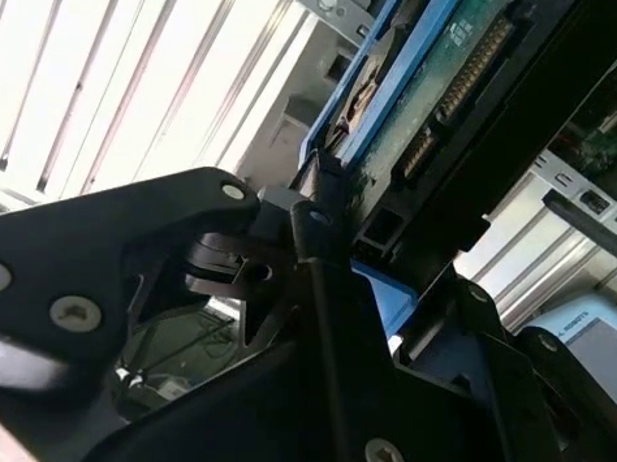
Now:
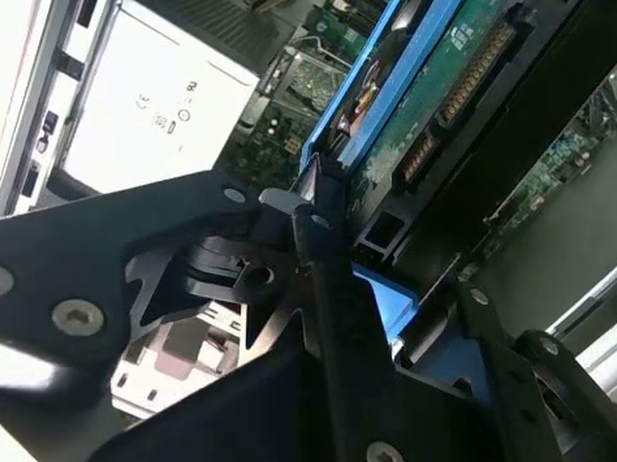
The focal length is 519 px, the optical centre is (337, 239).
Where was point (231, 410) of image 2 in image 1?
on the gripper
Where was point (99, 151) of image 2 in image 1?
out of view
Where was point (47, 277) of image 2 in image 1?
on the gripper
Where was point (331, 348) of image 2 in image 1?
on the gripper
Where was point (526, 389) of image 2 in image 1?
on the gripper
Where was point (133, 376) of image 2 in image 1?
hidden
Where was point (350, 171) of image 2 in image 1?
moved
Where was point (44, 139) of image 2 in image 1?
out of view
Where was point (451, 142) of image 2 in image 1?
moved
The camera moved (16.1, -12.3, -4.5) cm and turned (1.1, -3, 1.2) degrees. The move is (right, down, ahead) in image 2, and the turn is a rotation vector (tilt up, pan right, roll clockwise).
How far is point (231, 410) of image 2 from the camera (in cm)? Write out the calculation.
Same point in image 1: it moves with the camera, so can't triangulate
Estimated depth ≈ 6.9 cm
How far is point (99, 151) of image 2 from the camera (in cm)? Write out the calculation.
Same point in image 1: out of view, so can't triangulate
Estimated depth ≈ 29.6 cm
